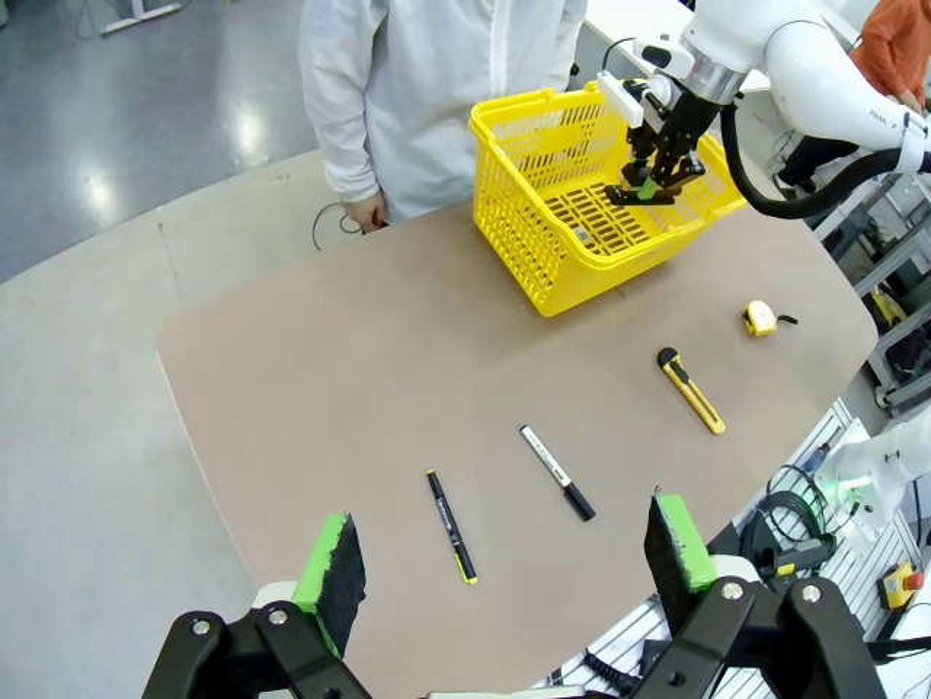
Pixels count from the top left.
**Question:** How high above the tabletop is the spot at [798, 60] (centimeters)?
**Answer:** Roughly 43.7 cm

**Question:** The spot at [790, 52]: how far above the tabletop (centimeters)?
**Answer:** Roughly 43.6 cm

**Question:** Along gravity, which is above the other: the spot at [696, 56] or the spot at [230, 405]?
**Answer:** The spot at [696, 56]

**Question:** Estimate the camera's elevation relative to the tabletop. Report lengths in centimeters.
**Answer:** Roughly 58.4 cm

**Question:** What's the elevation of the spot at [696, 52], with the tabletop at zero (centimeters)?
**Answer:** Roughly 36.4 cm

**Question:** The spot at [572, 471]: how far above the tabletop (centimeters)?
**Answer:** Roughly 0.0 cm

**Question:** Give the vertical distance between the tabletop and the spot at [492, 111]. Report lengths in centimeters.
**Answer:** Roughly 19.1 cm

